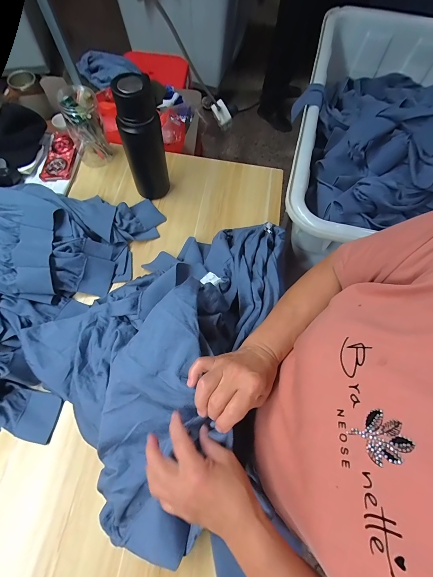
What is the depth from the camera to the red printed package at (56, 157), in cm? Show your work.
Edge pixels: (66, 132), (49, 181)
Real span parallel to the image plane ≈ 13.3 cm
Span in the image = √((66 - 49)² + (181 - 132)²) = 52 px
Focal length ≈ 260 px
Distance from the camera = focal length · real span / span in the image = 260 · 13.3 / 52 = 66.5 cm
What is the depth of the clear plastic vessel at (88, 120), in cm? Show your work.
Edge pixels: (72, 85), (96, 167)
Real span parallel to the image plane ≈ 20.6 cm
Span in the image = √((96 - 72)² + (167 - 85)²) = 85 px
Distance from the camera = focal length · real span / span in the image = 260 · 20.6 / 85 = 63.0 cm
